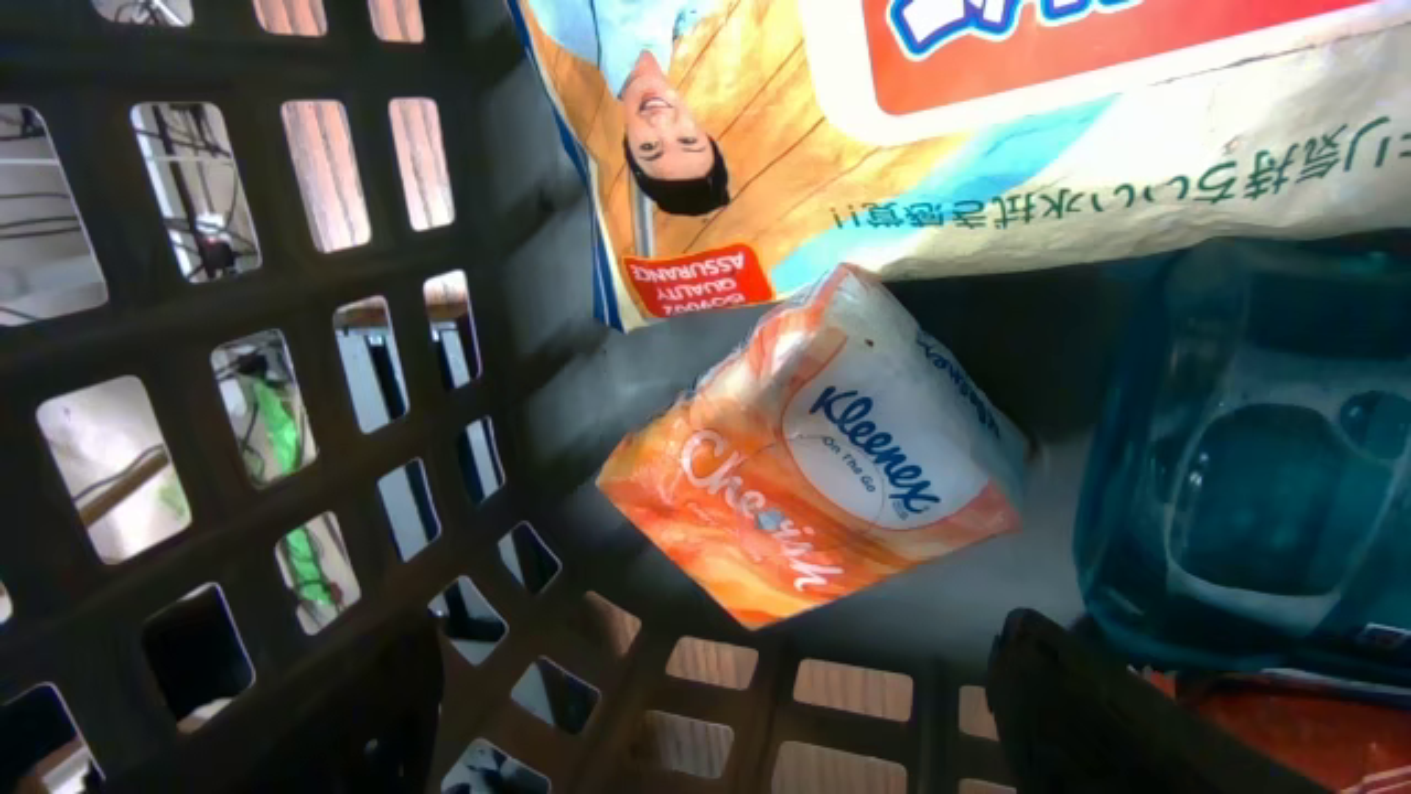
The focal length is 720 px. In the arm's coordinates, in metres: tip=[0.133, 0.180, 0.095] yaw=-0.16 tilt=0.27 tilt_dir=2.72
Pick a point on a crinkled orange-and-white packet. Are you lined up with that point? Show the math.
Crinkled orange-and-white packet: at (825, 470)
Spot straight below the gripper: (768, 489)
Error right in the picture ≈ 0.011 m
Error up in the picture ≈ 0.007 m
Picture right, in the arm's axes = (cos(yaw), sin(yaw)) = (cos(-0.16), sin(-0.16)) = (0.987, -0.159)
Picture up, in the arm's axes = (-sin(yaw), cos(yaw)) = (0.159, 0.987)
Move = error right × picture right + error up × picture up = 0.011 × (0.987, -0.159) + 0.007 × (0.159, 0.987) = (0.012, 0.005) m
Target = tip + move = (0.133, 0.180) + (0.012, 0.005) = (0.145, 0.185) m
Length of the move = √(0.012² + 0.005²) = 0.013 m
Lined up (within 0.02 m)? 0.013 < 0.02, so yes
